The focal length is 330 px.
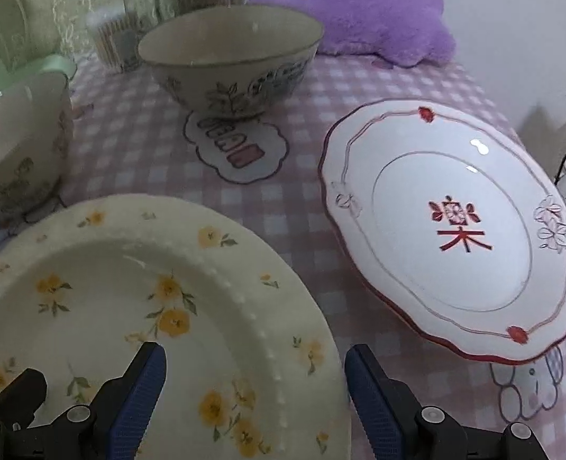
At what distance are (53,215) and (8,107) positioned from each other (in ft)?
0.437

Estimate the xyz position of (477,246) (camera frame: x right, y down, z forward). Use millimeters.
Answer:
(117, 7, 170)

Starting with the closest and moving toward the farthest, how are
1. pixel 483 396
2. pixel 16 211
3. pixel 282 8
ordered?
pixel 483 396 < pixel 16 211 < pixel 282 8

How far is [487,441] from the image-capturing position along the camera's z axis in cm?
5.9

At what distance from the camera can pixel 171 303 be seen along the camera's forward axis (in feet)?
0.451

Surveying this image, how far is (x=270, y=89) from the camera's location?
0.184 metres

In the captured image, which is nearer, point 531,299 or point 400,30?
point 531,299

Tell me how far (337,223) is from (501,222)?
126 millimetres

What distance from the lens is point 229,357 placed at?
123 millimetres

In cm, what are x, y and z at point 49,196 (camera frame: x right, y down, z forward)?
(-16.9, -2.9, 19.4)

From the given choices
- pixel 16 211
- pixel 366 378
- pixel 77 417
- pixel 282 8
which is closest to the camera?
pixel 77 417

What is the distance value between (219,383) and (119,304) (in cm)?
6.2

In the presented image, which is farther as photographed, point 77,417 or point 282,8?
point 282,8

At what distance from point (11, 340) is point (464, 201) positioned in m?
0.277

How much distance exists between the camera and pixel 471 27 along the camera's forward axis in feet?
1.108

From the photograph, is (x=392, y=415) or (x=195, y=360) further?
(x=195, y=360)

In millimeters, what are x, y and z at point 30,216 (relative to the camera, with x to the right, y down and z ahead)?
(-181, -15, 185)

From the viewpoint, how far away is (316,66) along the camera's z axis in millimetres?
285

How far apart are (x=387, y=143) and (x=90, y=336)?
201 mm

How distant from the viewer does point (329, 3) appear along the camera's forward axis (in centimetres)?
26.0

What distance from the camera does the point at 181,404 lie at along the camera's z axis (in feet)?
0.386

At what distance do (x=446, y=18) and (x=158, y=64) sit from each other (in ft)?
1.293

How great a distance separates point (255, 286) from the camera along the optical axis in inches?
4.92
